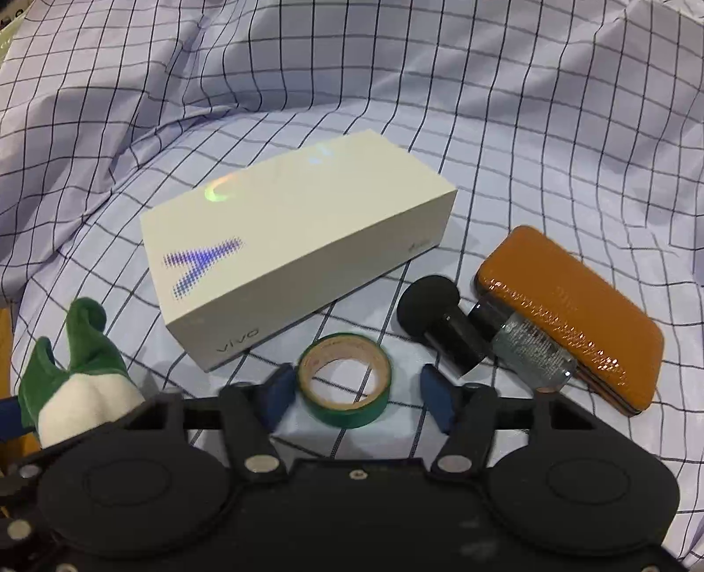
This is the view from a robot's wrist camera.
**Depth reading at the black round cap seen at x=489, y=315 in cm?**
16.9 cm.

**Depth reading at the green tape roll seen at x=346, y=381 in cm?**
16.6 cm.

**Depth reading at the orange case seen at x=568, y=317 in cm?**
17.1 cm.

